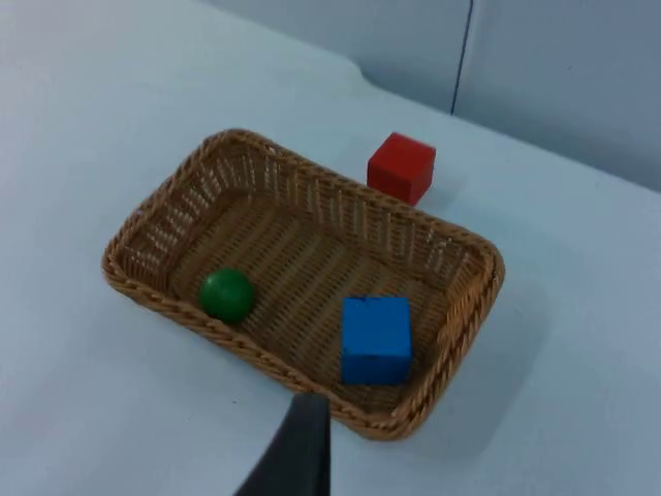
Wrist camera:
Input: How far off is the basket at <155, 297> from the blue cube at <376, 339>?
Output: 6.8 inches.
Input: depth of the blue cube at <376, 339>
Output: 18.0 inches.
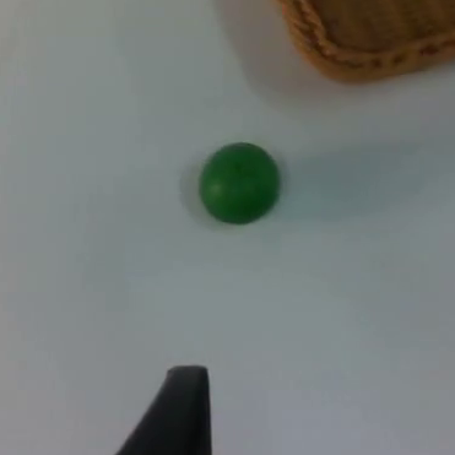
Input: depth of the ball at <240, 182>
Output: 15.0 inches.
